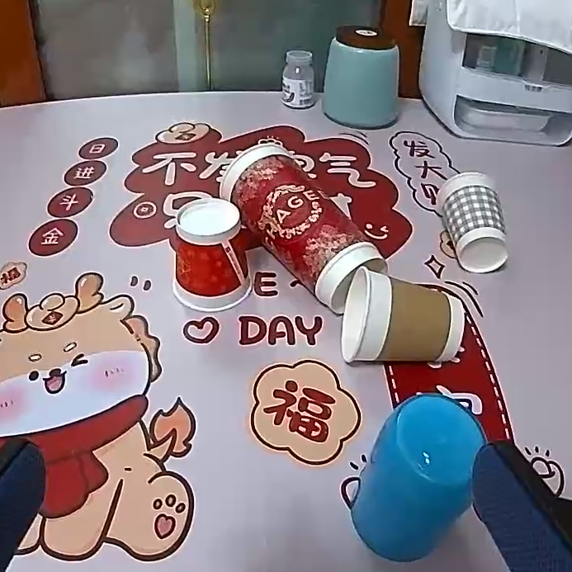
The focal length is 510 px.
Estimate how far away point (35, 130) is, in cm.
72.6
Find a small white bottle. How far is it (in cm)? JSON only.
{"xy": [299, 77], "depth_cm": 72.1}
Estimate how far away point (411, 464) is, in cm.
23.3
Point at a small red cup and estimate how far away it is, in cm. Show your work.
Location: (212, 278)
Edges: (212, 198), (212, 311)
Size in the image = 311 − 198 = 113 px
Actual size ≈ 9.8 cm
Depth = focal length × actual size / size in the image = 510 × 9.8 / 113 = 44.2 cm
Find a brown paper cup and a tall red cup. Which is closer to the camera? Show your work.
Brown paper cup: at (390, 319), depth ≈ 36.0 cm
Tall red cup: at (290, 215), depth ≈ 43.6 cm
Comparison: 36.0 < 43.6
Closer to the camera: brown paper cup
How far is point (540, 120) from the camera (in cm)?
67.2
